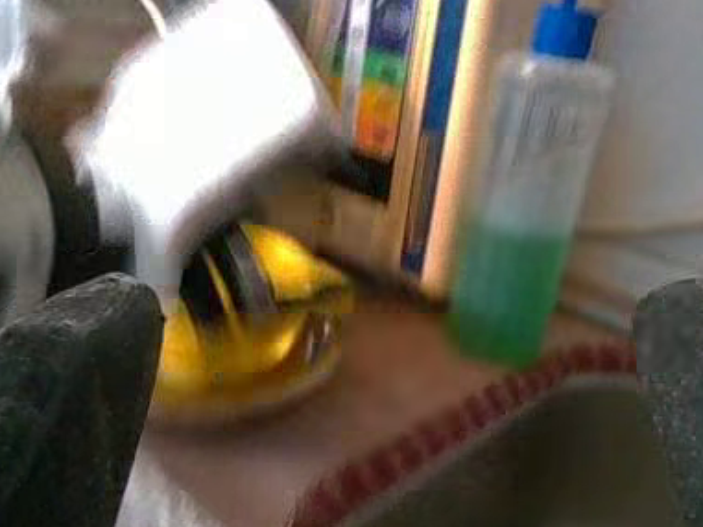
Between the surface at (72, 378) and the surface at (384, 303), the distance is 41 centimetres.
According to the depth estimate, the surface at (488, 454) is 40 centimetres from the camera.
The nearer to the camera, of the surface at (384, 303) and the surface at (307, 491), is the surface at (307, 491).
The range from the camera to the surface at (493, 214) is 40 centimetres.
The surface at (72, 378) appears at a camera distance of 7 centimetres.
